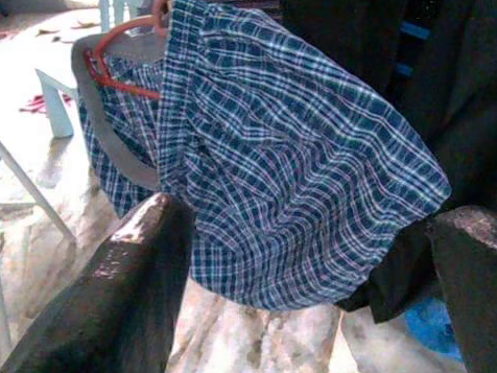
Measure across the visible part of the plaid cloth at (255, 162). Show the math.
Actual size: about 31.9 cm
Opposite edges: (135, 68), (380, 260)
Size in the image = sqrt((380 - 135)^2 + (260 - 68)^2) = 311 px
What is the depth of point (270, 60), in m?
0.334
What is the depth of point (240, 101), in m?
0.373
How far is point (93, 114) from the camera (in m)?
0.498
